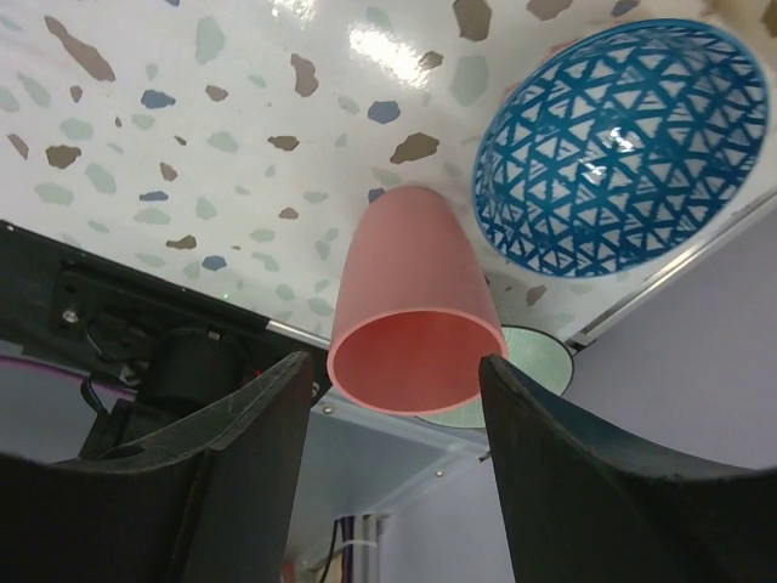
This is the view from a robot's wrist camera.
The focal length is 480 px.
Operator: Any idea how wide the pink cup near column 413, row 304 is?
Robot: 71 mm
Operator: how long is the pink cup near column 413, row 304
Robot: 118 mm
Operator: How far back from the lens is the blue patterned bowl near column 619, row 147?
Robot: 237 mm
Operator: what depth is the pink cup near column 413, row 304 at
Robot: 185 mm
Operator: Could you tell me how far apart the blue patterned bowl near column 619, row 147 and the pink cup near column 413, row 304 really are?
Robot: 141 mm
